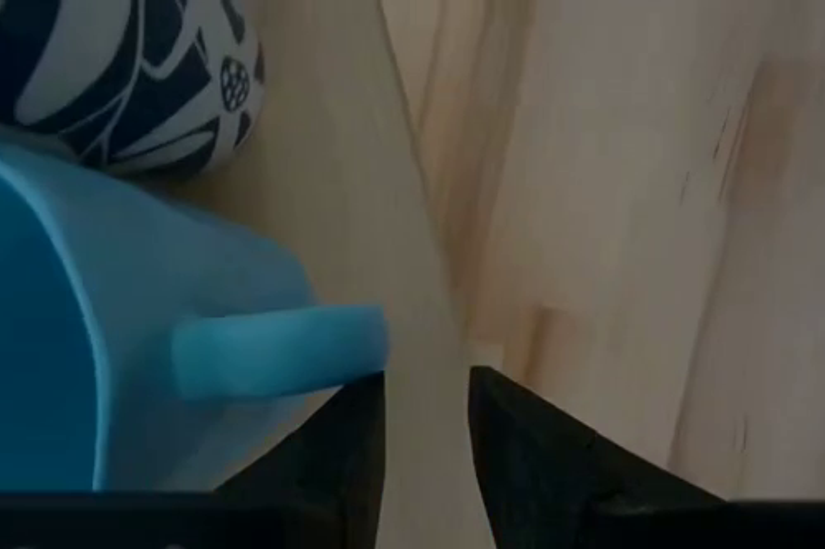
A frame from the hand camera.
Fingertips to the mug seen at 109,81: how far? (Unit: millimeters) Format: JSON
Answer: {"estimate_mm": 93}
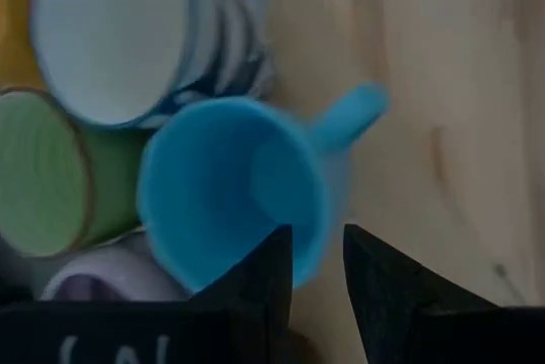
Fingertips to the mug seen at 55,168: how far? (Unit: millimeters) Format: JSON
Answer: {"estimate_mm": 129}
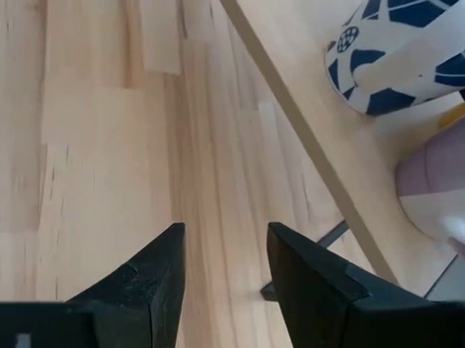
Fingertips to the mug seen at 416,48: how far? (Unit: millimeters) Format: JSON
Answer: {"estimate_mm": 136}
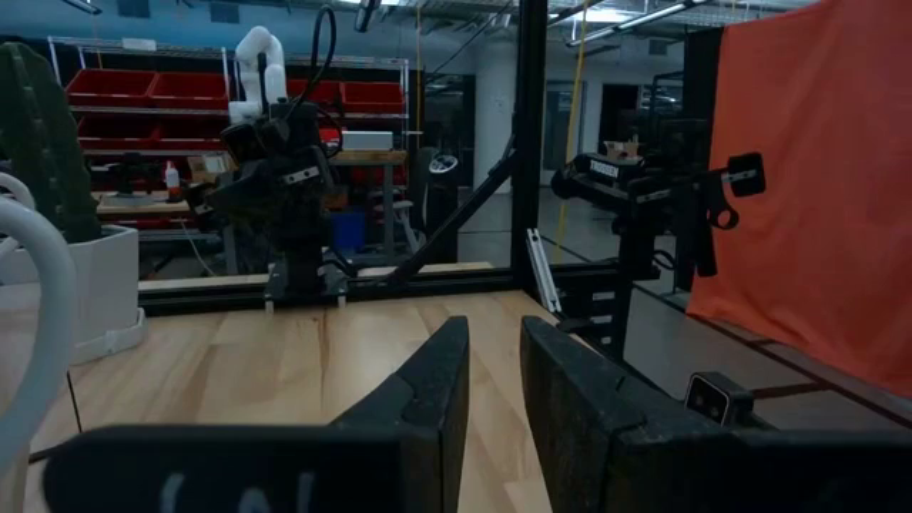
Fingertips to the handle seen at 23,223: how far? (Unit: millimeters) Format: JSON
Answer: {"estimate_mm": 114}
